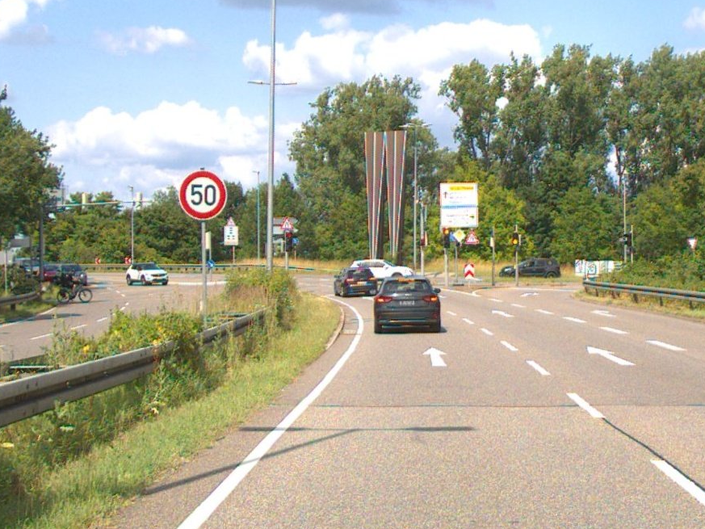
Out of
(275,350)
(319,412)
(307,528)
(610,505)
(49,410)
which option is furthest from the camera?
(275,350)

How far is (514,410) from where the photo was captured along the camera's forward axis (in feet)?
48.9

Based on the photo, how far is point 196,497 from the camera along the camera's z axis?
9.12 meters

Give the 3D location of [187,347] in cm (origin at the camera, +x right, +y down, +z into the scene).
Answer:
(-201, 97, 1613)

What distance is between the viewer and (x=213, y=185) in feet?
68.1

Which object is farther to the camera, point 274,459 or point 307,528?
point 274,459

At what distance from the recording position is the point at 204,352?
16.9 metres

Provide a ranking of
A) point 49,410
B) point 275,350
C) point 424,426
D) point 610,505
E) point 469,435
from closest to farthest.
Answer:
1. point 610,505
2. point 49,410
3. point 469,435
4. point 424,426
5. point 275,350

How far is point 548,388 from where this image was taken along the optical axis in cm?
1763

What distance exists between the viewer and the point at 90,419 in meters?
11.4

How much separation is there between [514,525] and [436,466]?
8.27 ft

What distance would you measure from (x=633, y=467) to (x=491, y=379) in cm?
859

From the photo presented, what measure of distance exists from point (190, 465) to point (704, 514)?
4181 mm

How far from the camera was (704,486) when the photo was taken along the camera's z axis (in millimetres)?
9486

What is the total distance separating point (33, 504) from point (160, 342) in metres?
7.29

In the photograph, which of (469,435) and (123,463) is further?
(469,435)

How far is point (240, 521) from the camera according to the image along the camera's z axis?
817 centimetres

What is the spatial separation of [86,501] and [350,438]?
4.39 m

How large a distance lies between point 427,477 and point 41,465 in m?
2.85

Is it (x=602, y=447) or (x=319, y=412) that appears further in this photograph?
(x=319, y=412)

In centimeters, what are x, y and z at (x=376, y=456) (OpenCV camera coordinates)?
(21, 156, 1107)

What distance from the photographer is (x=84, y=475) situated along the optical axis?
9.46 m

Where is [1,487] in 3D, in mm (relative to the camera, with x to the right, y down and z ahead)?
(-2246, 1361, 8521)
